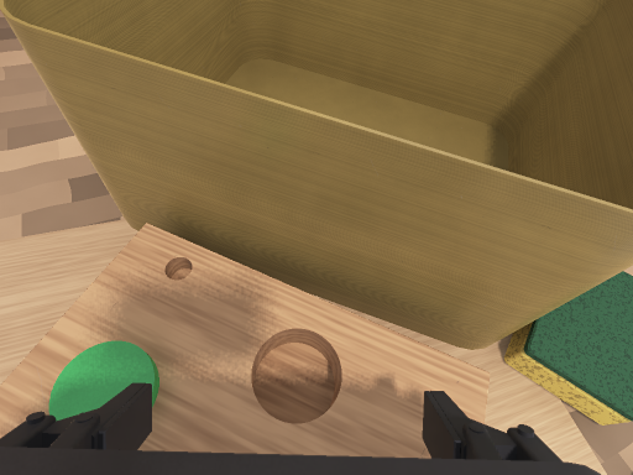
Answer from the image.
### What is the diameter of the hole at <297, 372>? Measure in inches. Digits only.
1.8

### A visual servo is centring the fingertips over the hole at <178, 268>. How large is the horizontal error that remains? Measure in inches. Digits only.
4.0

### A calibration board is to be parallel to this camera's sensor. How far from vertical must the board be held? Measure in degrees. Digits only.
56

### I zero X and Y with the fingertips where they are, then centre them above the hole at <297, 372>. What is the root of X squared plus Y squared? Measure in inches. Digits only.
0.9

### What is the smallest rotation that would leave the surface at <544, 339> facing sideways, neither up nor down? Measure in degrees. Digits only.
90

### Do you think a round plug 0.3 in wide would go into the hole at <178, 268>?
Yes

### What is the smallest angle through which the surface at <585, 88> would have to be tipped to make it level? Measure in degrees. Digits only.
90

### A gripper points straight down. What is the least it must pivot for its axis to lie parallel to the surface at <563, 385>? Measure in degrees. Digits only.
1

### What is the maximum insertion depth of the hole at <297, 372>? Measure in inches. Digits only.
1.0

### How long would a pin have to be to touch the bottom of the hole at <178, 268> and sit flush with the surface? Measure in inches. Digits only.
0.6

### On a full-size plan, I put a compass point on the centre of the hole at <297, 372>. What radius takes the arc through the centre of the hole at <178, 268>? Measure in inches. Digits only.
3.6

